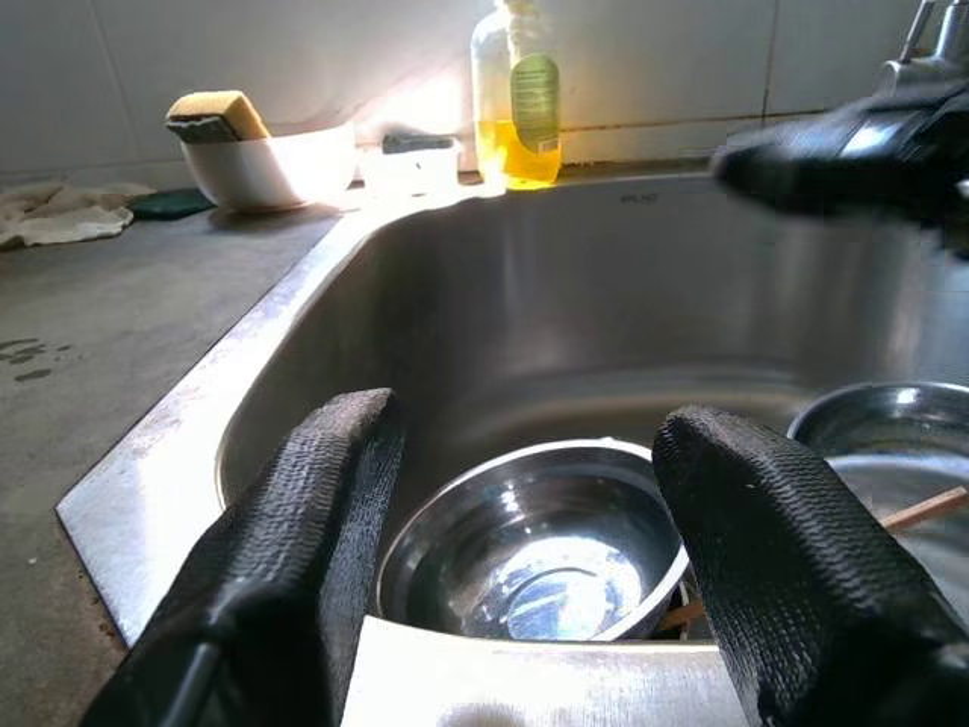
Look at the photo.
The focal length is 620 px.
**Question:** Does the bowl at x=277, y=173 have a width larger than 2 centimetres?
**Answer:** yes

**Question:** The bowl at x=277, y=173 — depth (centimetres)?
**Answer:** 45.6

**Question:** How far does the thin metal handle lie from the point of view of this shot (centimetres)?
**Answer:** 40.6

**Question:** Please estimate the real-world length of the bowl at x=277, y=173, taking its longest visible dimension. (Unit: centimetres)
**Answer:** 12.1

